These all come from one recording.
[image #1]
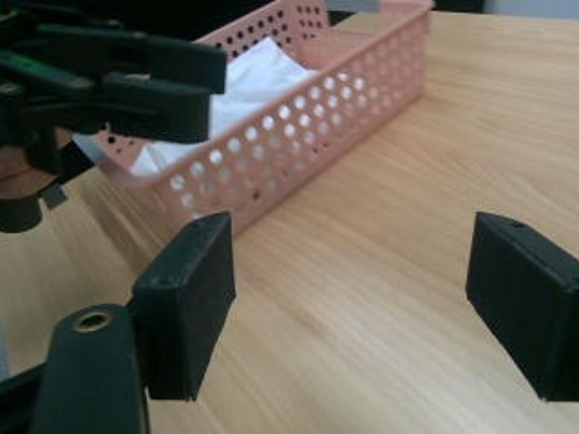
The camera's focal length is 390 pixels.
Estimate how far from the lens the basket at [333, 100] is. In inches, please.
12.5 inches

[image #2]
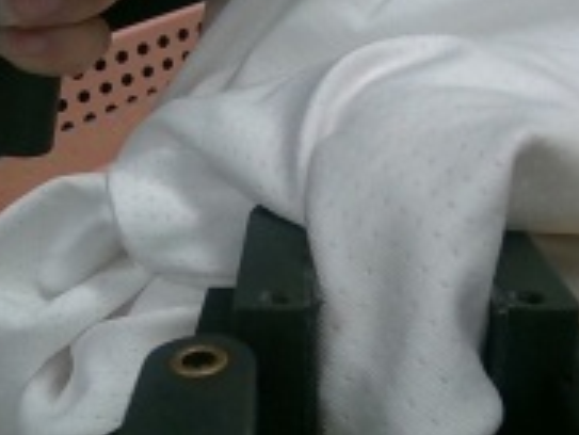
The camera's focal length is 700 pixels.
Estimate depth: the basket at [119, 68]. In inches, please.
17.0 inches

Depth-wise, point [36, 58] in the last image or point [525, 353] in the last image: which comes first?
point [525, 353] in the last image

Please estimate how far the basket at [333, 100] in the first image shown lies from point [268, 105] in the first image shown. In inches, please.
3.0 inches

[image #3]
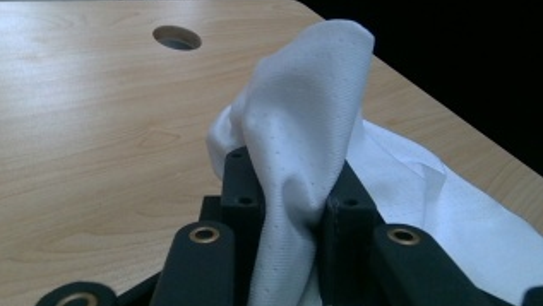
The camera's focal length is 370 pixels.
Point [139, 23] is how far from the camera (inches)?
14.5 inches

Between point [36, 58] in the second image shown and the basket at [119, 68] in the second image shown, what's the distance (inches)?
9.3 inches

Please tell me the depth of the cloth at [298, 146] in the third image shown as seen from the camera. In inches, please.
3.6 inches

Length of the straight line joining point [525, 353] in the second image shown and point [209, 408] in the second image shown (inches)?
1.4 inches

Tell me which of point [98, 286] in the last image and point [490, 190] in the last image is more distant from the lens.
point [490, 190] in the last image

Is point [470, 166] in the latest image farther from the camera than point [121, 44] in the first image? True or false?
true

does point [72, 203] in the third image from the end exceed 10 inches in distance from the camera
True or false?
true

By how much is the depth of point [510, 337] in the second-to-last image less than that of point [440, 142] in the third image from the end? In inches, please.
9.6 inches

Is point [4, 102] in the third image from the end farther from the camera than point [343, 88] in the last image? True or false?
true

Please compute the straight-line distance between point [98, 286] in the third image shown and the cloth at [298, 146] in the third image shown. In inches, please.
2.1 inches

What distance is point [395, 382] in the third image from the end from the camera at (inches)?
7.6 inches

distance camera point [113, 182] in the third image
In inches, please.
8.6 inches

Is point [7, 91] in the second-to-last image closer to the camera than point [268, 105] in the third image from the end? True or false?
true

